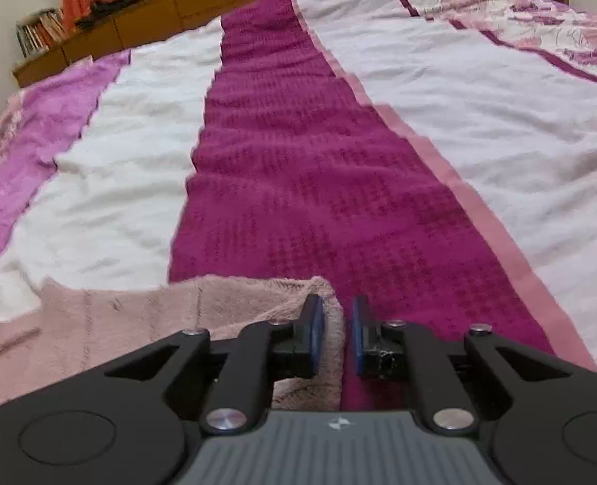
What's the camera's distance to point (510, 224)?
175 mm

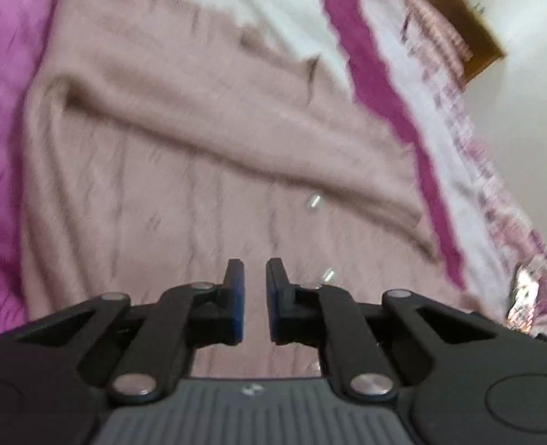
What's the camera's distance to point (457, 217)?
618 mm

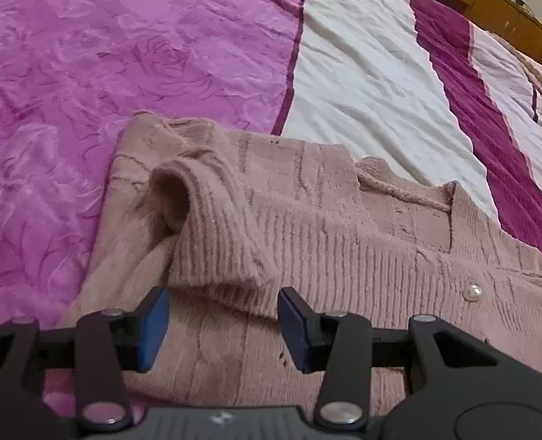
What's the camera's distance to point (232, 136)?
317 mm

